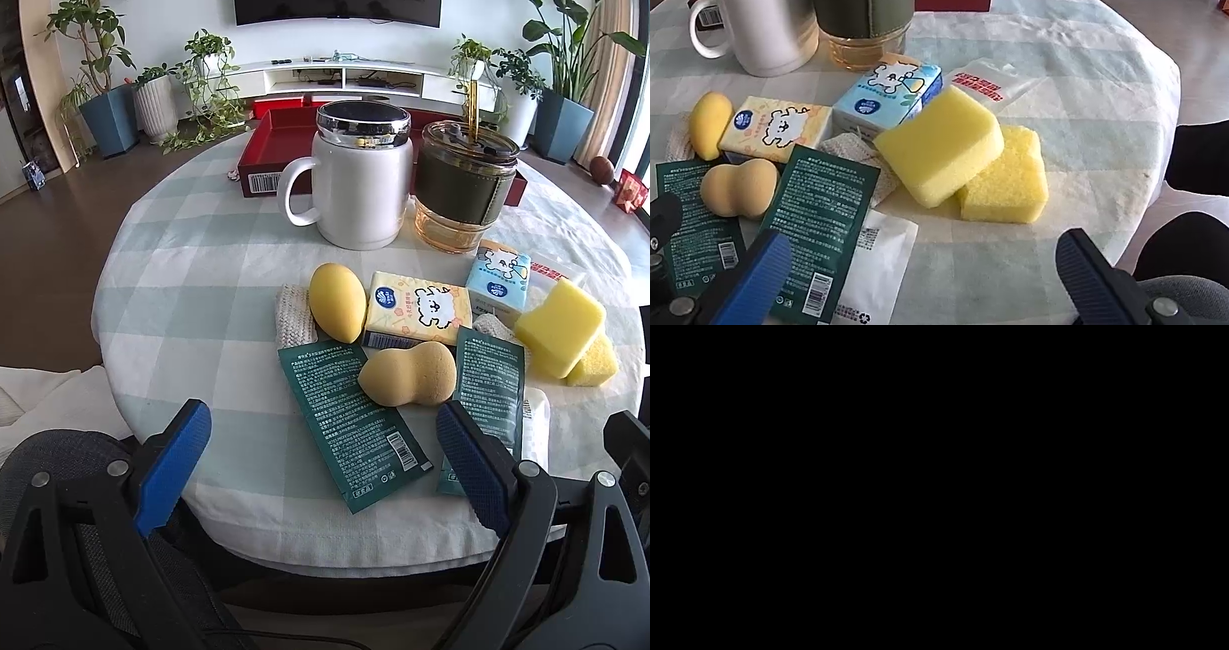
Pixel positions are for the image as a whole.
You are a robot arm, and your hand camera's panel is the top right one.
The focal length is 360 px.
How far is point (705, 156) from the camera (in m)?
0.234
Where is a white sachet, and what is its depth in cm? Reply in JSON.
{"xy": [878, 275], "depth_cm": 19.0}
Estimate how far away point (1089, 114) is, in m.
0.284
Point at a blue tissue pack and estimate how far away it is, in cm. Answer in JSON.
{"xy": [889, 94], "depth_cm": 25.6}
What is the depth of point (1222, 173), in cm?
38.0
